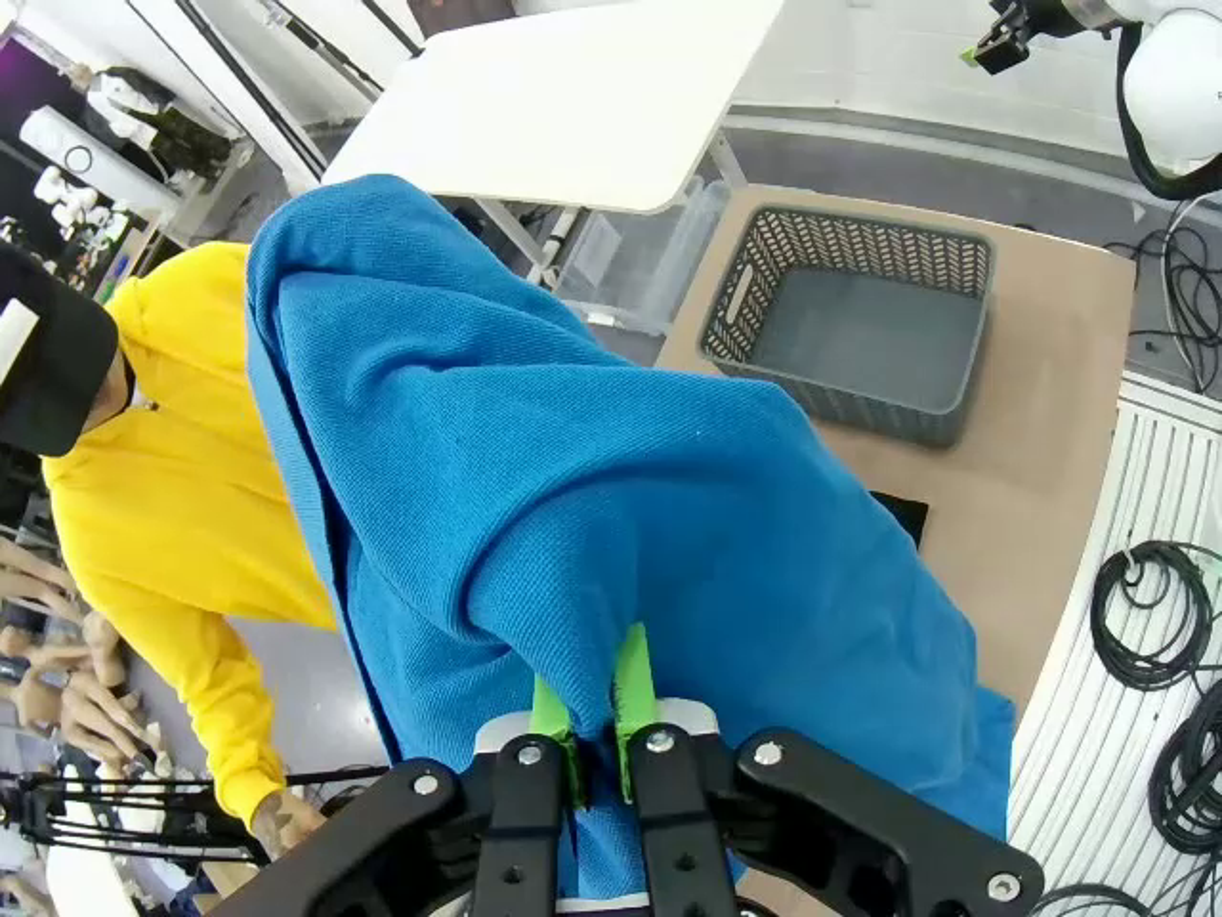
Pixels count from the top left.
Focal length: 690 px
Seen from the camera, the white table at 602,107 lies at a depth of 120.8 cm.
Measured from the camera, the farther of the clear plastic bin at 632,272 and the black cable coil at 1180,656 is the clear plastic bin.
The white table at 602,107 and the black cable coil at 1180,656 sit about 130.3 cm from each other.
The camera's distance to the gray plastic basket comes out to 80.6 cm.
